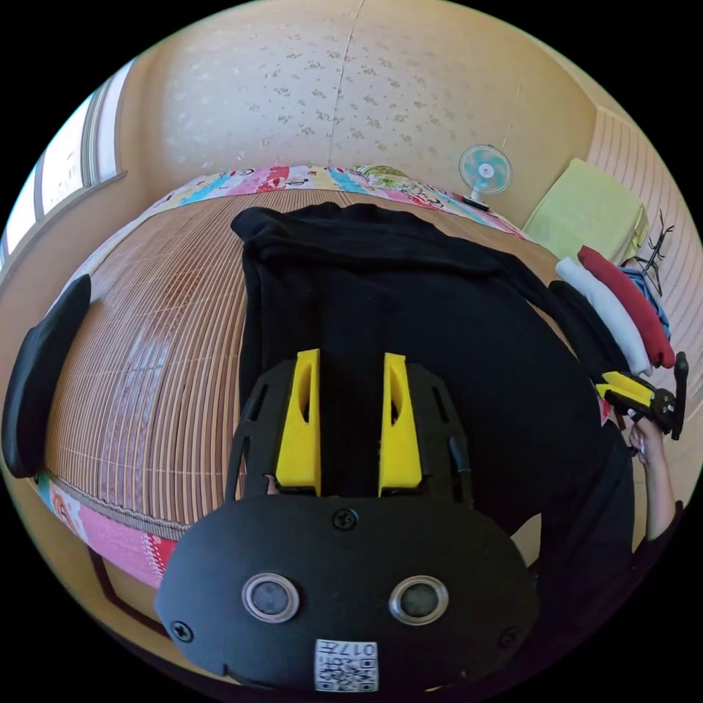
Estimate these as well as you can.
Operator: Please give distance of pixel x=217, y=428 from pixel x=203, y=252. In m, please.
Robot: 0.31
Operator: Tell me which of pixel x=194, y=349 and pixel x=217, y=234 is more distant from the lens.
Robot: pixel x=217, y=234
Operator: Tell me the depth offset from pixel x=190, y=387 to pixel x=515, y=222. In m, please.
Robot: 1.28
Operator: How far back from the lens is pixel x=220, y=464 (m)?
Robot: 0.11
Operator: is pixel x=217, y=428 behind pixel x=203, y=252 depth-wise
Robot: no
